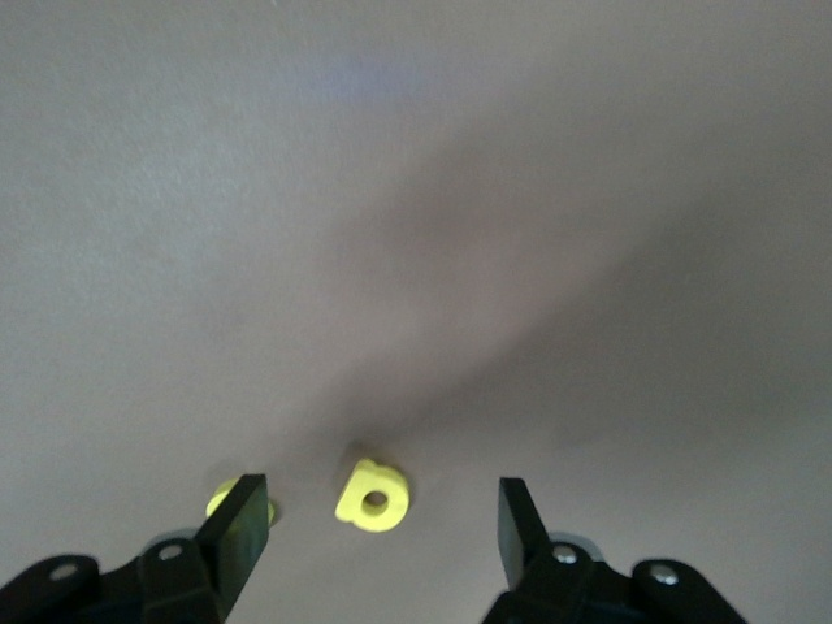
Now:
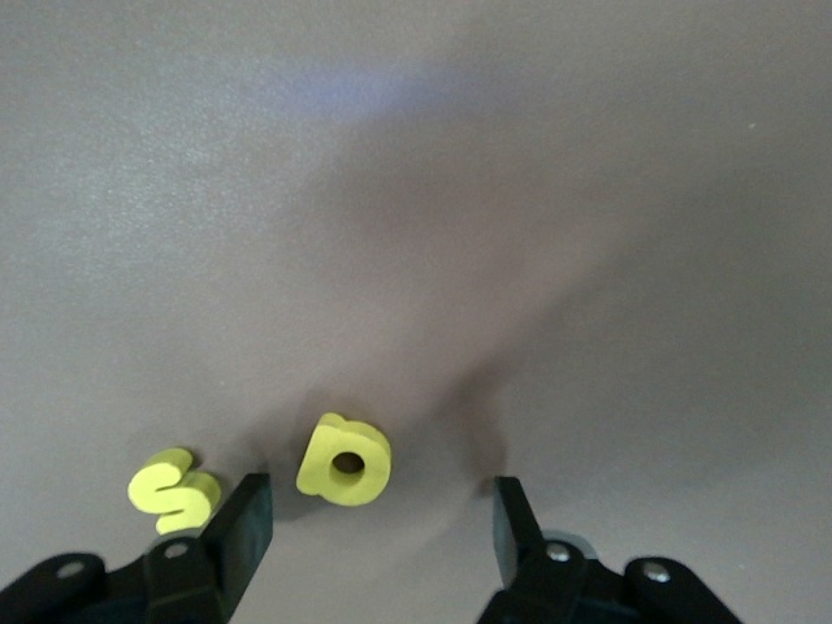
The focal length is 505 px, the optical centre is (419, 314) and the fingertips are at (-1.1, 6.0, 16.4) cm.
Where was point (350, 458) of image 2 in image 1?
[378, 495]
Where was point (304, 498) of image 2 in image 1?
[341, 524]
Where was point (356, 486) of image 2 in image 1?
[382, 516]
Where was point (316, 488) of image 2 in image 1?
[350, 516]
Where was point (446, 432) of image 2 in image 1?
[458, 463]
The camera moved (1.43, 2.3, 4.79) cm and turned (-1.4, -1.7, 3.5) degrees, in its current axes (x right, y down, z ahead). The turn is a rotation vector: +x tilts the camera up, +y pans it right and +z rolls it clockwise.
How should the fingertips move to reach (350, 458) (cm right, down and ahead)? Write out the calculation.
Same point in image 1: (378, 495)
Lens distortion: small
With the camera's turn undone = (378, 495) rotated by (1.4, 1.7, -3.5) degrees = (404, 483)
Disparity in x = 404 − 350 = 54 px
Pixels from centre = 404 − 419 = -15 px
Depth = (focal length × move right − pixels from centre × move ahead) ÷ disparity = (505 × 1.43 − (-15) × 4.79) ÷ 54 = (722.15 − (-71.85)) ÷ 54 = 794 ÷ 54 = 14.7 cm
Right of the camera = (x − centre x) × depth ÷ focal length = (350 − 419) × 14.7 ÷ 505 = -2.0 cm
Down from the camera = (y − centre y) × depth ÷ focal length = (458 − 314) × 14.7 ÷ 505 = 4.2 cm
Offset = (right, down, depth) − fingertips = (-2.0, 4.2, 14.7) − (-1.1, 6.0, 16.4) = (-0.9, -1.8, -1.7) cm
If I closed now, would that point be between the fingertips? no
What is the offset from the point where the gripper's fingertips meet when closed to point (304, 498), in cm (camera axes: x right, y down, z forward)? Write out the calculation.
Same point in image 1: (341, 524)
Lens distortion: small
With the camera's turn undone = (341, 524) rotated by (1.4, 1.7, -3.5) degrees = (369, 513)
Disparity in x = 369 − 304 = 65 px
Pixels from centre = 369 − 419 = -50 px
Depth = (focal length × move right − pixels from centre × move ahead) ÷ disparity = (505 × 1.43 − (-50) × 4.79) ÷ 65 = (722.15 − (-239.5)) ÷ 65 = 961.65 ÷ 65 = 14.8 cm
Right of the camera = (x − centre x) × depth ÷ focal length = (304 − 419) × 14.8 ÷ 505 = -3.4 cm
Down from the camera = (y − centre y) × depth ÷ focal length = (498 − 314) × 14.8 ÷ 505 = 5.4 cm
Offset = (right, down, depth) − fingertips = (-3.4, 5.4, 14.8) − (-1.1, 6.0, 16.4) = (-2.3, -0.6, -1.6) cm
If I closed now, would that point be between the fingertips? maybe
